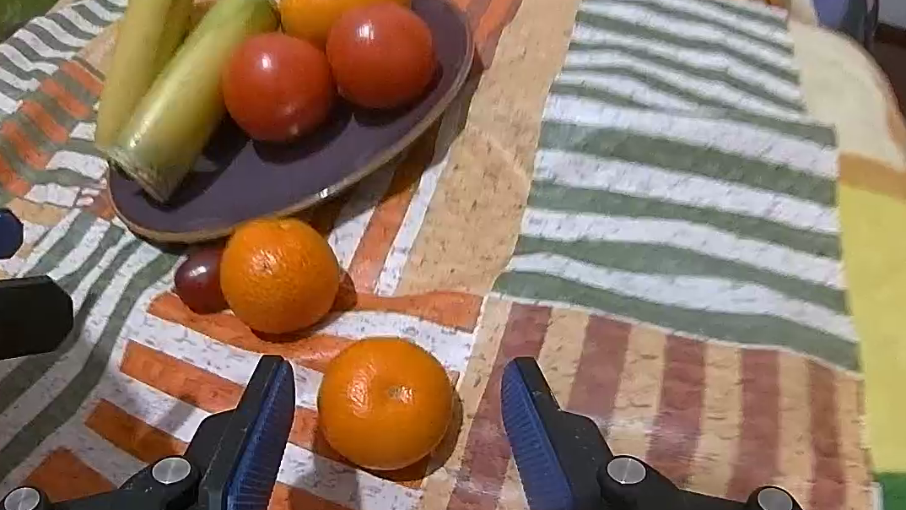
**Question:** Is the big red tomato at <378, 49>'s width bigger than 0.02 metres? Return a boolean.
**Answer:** True

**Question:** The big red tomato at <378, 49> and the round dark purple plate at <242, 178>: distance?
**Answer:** It's about 0.081 metres.

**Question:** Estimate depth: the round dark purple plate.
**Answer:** Looks like 0.221 metres.

